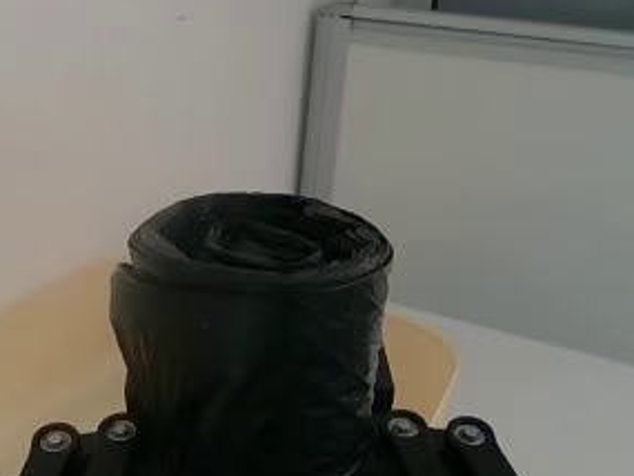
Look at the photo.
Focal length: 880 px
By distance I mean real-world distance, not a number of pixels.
measured distance the spot at pixel <81, 141> to the spot at pixel <205, 147>:
0.19 m
the spot at pixel <550, 34> depth (from camera):
0.80 m
which farther the spot at pixel <205, 147> vs the spot at pixel <47, 368>:
the spot at pixel <205, 147>
